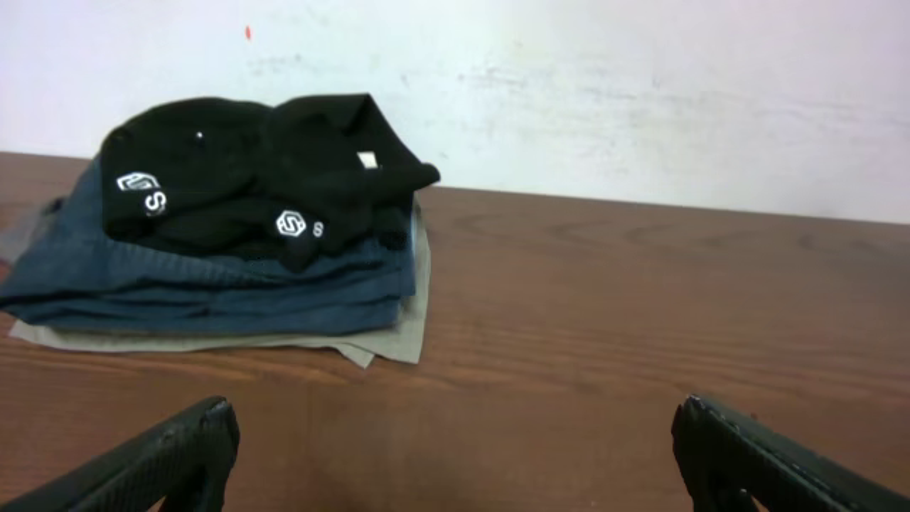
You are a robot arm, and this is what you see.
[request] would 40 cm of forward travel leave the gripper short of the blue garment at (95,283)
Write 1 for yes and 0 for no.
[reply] 0
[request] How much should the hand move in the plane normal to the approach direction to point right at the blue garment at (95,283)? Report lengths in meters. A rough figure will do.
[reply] left by 0.22, down by 0.07
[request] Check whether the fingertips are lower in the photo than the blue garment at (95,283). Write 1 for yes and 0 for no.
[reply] 1
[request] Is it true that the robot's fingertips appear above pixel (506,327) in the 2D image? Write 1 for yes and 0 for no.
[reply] 0
